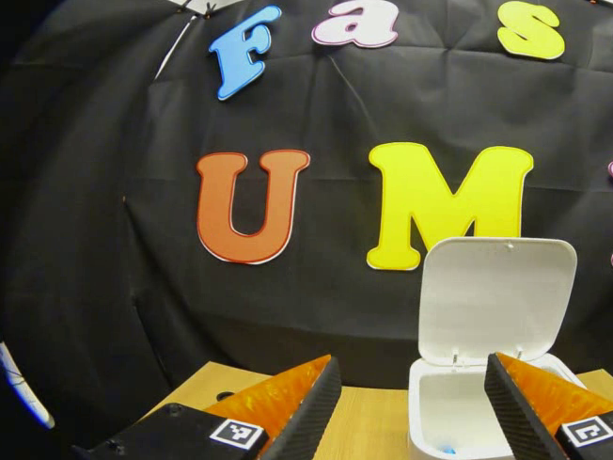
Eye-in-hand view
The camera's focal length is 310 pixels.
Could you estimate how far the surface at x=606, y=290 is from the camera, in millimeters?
391
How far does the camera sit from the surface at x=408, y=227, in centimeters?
57
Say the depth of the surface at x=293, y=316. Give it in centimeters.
67
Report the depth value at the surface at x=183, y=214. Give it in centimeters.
71
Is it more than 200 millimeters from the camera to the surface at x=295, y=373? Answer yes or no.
No
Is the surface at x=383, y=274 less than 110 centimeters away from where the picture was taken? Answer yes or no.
Yes
